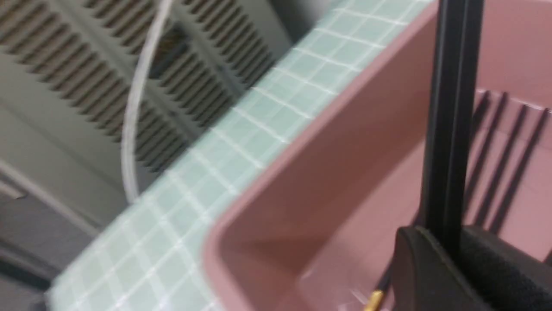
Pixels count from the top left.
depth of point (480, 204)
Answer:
27.7 cm, roughly.
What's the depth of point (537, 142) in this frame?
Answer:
About 28.2 cm.
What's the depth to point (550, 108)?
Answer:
It's 28.6 cm away.
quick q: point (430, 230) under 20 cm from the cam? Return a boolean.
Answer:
True
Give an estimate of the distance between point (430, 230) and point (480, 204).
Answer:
Roughly 19.2 cm in a straight line.
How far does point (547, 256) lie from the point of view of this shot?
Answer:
It's roughly 23.9 cm from the lens.
